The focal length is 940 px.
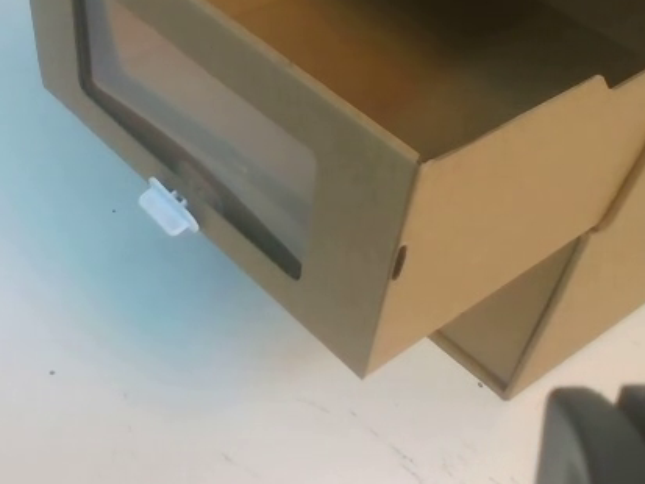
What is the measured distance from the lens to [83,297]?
618 millimetres

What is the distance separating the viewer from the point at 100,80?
510 millimetres

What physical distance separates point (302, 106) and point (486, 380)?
307 millimetres

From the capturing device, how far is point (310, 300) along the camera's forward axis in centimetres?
42.5

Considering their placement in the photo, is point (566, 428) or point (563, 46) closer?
point (566, 428)

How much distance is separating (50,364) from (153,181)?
16.7 cm

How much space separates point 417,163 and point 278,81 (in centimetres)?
7.7

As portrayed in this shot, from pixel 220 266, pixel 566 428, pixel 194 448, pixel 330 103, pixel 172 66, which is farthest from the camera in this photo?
pixel 220 266

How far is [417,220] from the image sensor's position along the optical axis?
0.359 meters

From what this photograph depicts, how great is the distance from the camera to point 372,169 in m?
0.358

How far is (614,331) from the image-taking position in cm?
68.9

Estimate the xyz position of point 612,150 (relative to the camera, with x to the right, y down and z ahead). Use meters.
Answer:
(0.134, -0.042, 0.455)

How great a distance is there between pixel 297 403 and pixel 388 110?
0.613 ft

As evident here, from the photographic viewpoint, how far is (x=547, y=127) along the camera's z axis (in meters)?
0.385

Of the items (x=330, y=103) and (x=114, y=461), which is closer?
(x=330, y=103)

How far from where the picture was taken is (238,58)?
1.300 feet

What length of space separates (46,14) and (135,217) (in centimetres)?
21.1

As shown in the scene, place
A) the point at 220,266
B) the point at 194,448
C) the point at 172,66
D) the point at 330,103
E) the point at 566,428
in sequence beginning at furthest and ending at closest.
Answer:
1. the point at 220,266
2. the point at 194,448
3. the point at 172,66
4. the point at 330,103
5. the point at 566,428

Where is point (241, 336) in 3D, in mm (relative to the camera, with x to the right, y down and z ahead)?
(-53, 62, 616)

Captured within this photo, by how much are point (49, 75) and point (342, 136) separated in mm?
247

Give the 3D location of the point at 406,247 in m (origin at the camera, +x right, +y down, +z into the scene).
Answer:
(0.032, 0.002, 0.367)

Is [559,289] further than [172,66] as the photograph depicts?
Yes

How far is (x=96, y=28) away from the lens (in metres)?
0.490
